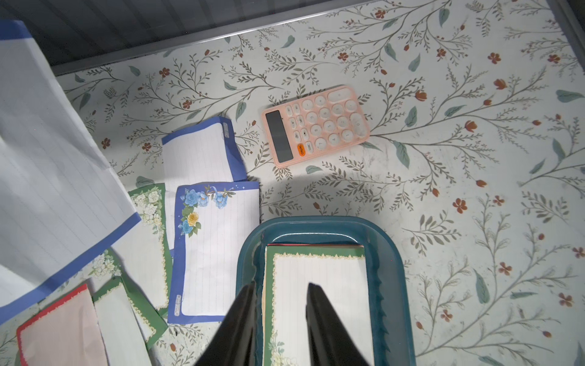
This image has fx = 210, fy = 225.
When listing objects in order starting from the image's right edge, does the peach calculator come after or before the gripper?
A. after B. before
B
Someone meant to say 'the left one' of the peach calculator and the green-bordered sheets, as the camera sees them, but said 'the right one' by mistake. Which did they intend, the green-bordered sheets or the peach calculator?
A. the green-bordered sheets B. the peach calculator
A
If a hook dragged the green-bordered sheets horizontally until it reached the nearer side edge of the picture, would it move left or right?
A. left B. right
A
